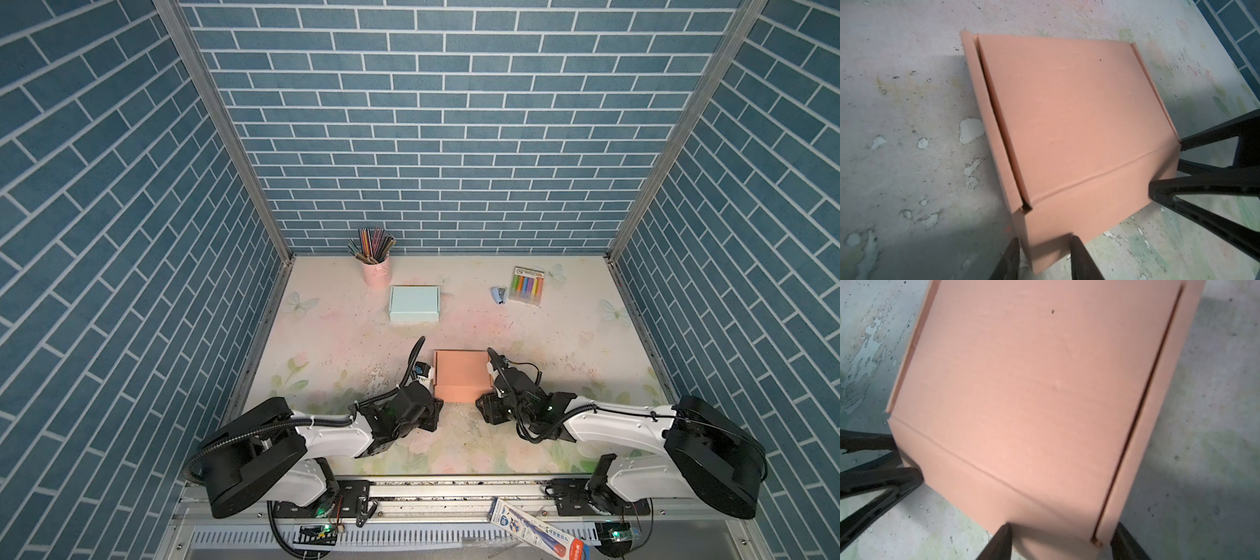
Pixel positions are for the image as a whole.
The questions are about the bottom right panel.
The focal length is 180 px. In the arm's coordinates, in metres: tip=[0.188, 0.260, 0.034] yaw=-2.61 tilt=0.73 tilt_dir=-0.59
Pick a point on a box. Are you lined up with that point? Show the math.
Box: at (1033, 385)
Spot straight below the gripper: (1056, 533)
Gap right in the picture ≈ -0.004 m
Gap up in the picture ≈ 0.067 m
Picture right, in the arm's axes = (cos(yaw), sin(yaw)) = (cos(-2.61), sin(-2.61)) = (-0.862, -0.507)
Picture up, in the arm's axes = (-sin(yaw), cos(yaw)) = (0.507, -0.862)
Move = gap right · picture right + gap up · picture up = -0.004 · (-0.862, -0.507) + 0.067 · (0.507, -0.862) = (0.037, -0.056) m
Target = tip + move = (0.188, 0.260) + (0.037, -0.056) = (0.225, 0.204) m
Length of the move = √(0.037² + (-0.056)²) = 0.067 m
Lined up (within 0.02 m)? 0.067 ≥ 0.02, so no
